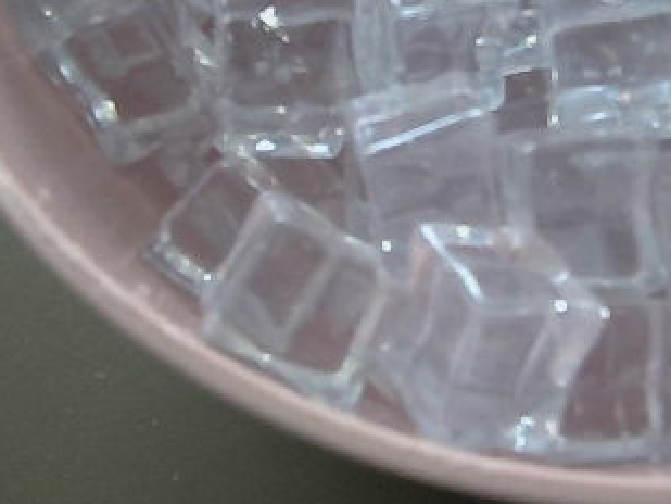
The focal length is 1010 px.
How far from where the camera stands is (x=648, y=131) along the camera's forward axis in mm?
152

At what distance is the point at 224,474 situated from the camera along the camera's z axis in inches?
7.93

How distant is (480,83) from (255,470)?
0.090 m

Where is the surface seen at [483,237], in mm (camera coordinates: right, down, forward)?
(20, -2, 139)

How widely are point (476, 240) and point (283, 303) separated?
29 millimetres

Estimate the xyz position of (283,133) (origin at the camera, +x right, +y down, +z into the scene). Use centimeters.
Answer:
(-0.8, -1.9, 16.4)

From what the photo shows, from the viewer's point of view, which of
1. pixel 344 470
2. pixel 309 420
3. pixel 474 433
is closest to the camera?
pixel 309 420

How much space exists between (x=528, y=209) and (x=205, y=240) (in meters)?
0.050

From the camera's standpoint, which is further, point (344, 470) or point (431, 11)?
point (344, 470)

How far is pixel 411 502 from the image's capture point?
7.70 inches

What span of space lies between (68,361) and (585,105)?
0.118 metres

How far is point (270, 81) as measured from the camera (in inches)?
6.54

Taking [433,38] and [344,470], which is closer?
[433,38]

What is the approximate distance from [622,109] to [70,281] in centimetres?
8.8

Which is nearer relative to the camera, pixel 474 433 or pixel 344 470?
pixel 474 433

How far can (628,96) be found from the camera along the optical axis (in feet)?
0.505

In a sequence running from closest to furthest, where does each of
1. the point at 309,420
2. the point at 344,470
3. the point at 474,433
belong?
the point at 309,420 < the point at 474,433 < the point at 344,470

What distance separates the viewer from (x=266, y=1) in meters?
0.166

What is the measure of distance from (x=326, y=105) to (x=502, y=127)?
2.9cm

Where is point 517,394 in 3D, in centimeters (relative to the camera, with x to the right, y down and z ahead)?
(2.4, 1.9, 13.4)

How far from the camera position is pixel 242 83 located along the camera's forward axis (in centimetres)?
16.7

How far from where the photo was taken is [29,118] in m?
0.145

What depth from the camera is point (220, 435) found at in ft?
0.669
